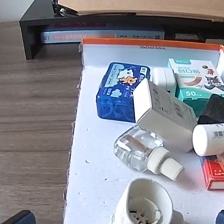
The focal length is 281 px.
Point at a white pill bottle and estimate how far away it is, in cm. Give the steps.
Position in the image: (217, 137)
Endpoints: (220, 123), (221, 153)
Apparent size = sqrt((221 - 220)^2 + (153 - 123)^2) = 30 px
True size ≈ 2.9 cm
Depth = focal length * true size / apparent size = 281 * 2.9 / 30 = 27.2 cm
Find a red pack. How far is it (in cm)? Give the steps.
Position in the image: (217, 174)
Endpoints: (211, 158), (219, 190)
Apparent size = sqrt((219 - 211)^2 + (190 - 158)^2) = 33 px
True size ≈ 3.4 cm
Depth = focal length * true size / apparent size = 281 * 3.4 / 33 = 29.0 cm
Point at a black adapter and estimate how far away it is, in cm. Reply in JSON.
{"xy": [217, 110], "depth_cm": 30.2}
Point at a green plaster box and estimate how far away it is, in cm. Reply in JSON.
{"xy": [197, 77], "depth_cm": 36.3}
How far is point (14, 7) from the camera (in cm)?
55.9
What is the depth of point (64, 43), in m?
0.487
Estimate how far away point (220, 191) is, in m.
0.278
